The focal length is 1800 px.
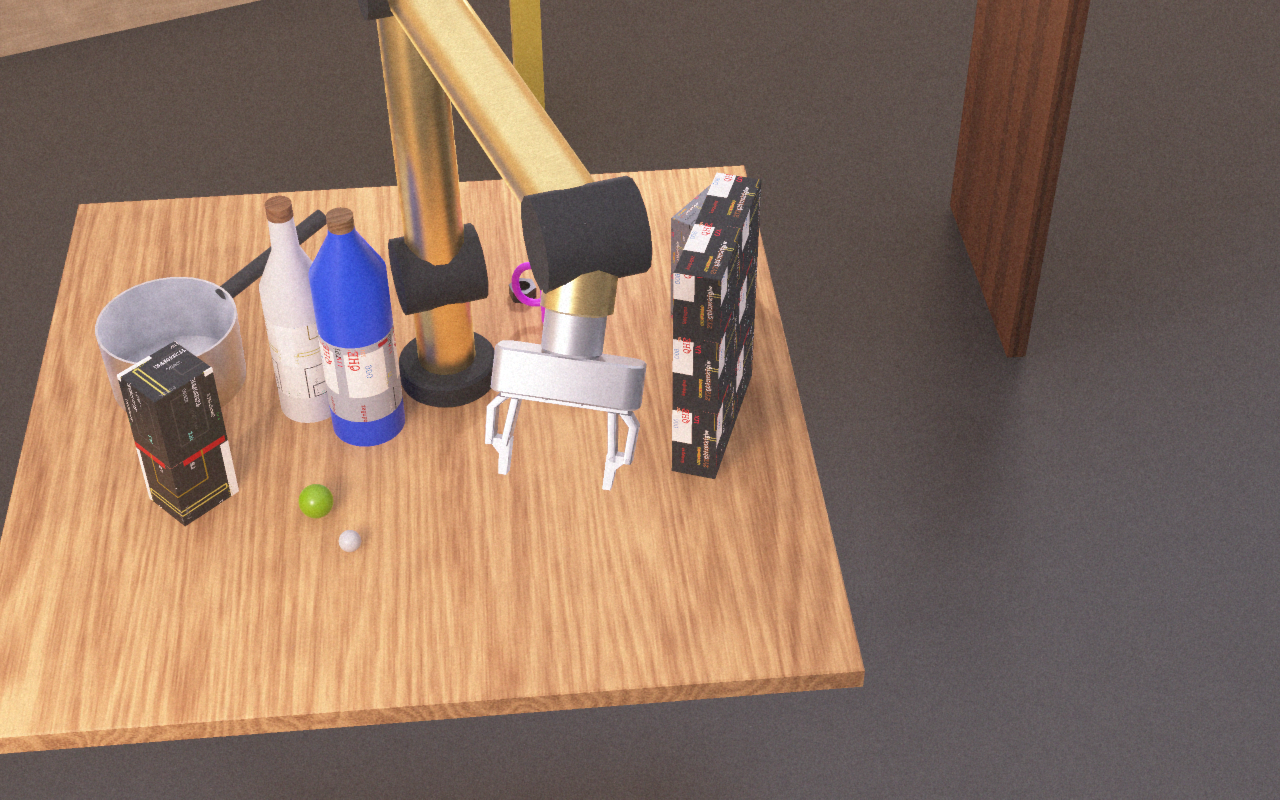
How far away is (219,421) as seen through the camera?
203.3 cm

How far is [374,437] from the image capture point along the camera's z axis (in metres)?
2.16

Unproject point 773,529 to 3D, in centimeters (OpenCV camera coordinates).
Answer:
(15.3, 14.8, 206.4)

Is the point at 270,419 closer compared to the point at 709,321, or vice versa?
the point at 709,321

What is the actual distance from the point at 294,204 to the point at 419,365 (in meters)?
0.44

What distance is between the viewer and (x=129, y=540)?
6.746 ft

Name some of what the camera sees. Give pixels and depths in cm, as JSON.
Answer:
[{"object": "box", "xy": [179, 432], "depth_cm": 199.2}, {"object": "pot", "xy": [184, 321], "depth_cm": 230.4}]

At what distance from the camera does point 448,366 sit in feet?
7.23

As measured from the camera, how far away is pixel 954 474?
3165 millimetres

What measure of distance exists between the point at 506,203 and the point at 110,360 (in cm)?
62.7

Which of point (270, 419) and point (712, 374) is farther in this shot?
point (270, 419)

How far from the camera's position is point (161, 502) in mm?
2084

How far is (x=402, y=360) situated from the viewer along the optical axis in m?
2.23

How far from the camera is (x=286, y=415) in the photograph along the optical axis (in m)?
2.21

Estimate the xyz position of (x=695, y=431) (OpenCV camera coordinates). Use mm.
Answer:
(64, 36, 2081)

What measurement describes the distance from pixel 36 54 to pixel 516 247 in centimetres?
223.6

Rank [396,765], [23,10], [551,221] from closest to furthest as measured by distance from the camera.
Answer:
[551,221], [396,765], [23,10]

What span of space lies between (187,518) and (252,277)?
1.151ft
